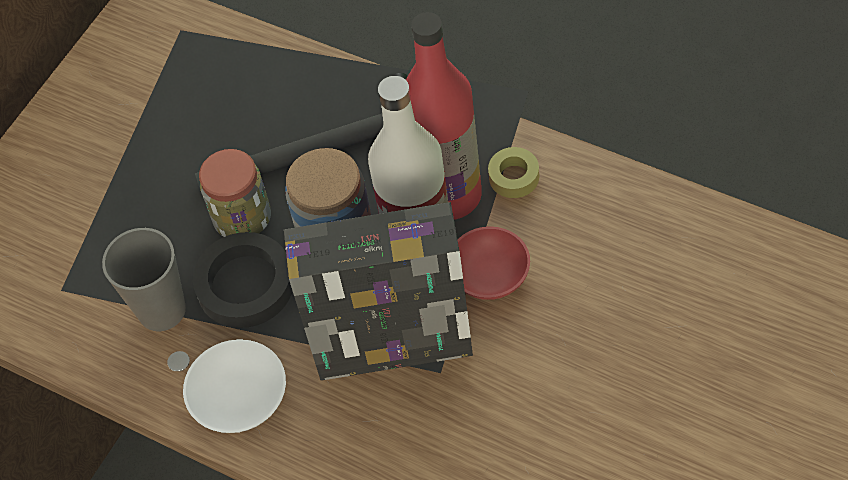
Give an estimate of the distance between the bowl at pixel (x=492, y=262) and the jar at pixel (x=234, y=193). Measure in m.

0.29 metres

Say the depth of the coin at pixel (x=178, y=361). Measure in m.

1.74 metres

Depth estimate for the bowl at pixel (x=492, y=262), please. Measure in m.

1.77 metres

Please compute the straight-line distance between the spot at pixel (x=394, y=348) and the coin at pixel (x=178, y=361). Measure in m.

0.25 metres

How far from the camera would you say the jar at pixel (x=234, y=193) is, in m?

1.74 metres

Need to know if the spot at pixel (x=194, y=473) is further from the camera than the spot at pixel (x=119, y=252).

Yes

